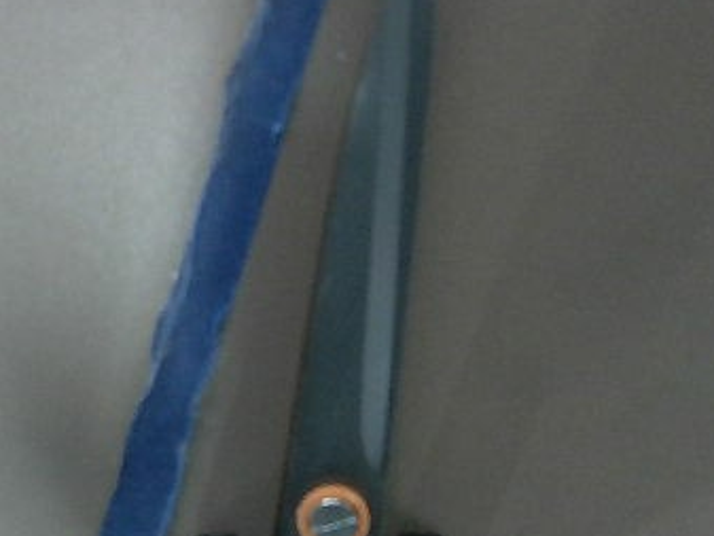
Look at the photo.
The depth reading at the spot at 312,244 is 13 centimetres.
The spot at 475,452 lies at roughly 14 centimetres from the camera.
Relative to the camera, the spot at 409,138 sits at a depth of 13 centimetres.
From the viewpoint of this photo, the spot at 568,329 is 14 centimetres away.
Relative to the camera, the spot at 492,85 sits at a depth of 13 centimetres.
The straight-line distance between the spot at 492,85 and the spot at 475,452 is 5 centimetres.
